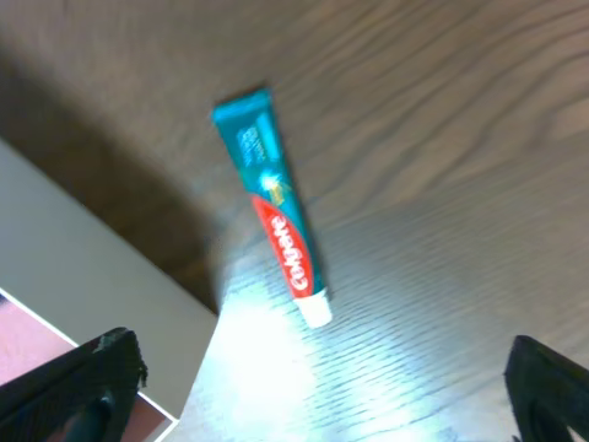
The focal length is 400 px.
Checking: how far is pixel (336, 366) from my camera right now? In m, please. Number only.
0.283

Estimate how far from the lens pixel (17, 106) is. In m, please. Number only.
0.239

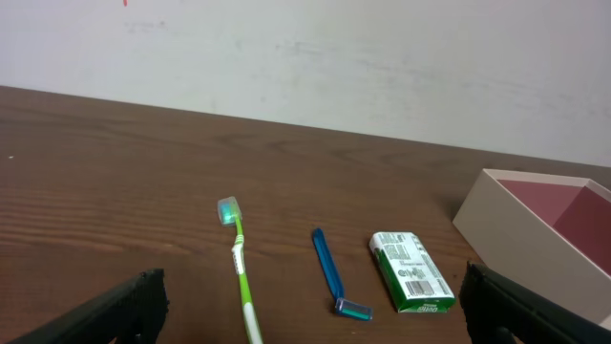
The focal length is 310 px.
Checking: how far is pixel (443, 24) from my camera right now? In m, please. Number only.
0.544

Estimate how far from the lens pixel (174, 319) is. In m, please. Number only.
0.244

